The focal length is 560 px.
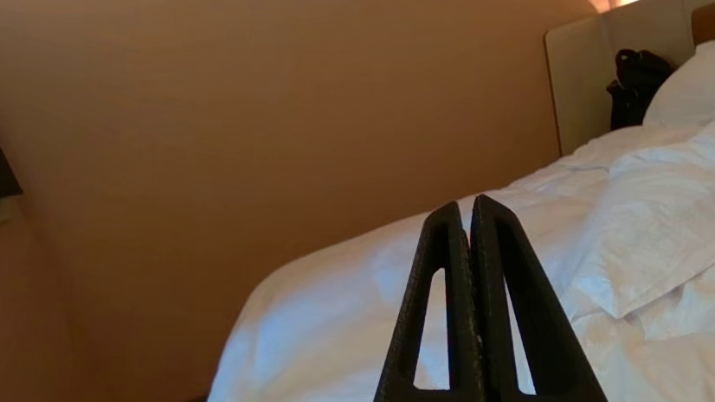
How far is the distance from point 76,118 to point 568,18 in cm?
228.2

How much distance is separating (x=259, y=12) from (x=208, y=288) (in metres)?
1.218

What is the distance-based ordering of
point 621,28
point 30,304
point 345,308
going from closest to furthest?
point 345,308
point 30,304
point 621,28

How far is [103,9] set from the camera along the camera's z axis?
2326mm

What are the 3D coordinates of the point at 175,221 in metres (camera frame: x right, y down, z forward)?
(-0.778, 0.095, 2.509)

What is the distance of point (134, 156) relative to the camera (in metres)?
2.434

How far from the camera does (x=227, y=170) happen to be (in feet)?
8.289

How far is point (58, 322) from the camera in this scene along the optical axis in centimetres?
230.8

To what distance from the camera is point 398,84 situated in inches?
103.67

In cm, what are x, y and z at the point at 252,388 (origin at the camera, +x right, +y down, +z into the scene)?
(-20.2, 36.4, 108.4)

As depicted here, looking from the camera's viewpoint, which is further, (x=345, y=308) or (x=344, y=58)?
(x=344, y=58)

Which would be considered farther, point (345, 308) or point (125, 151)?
point (125, 151)

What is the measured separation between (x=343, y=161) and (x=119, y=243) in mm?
1019

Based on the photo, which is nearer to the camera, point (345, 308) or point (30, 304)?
point (345, 308)

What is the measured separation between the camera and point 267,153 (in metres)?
2.552

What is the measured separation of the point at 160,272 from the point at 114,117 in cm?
67.5

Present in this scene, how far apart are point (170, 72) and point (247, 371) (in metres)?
1.601

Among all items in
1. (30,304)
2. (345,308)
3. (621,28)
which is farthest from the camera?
(621,28)

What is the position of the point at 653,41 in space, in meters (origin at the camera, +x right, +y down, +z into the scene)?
(1.328, -0.722, 2.435)

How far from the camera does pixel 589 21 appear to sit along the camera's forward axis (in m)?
2.744

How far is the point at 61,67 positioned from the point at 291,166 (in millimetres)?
952

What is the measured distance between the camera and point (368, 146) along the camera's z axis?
2.645m

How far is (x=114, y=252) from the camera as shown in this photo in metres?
2.473
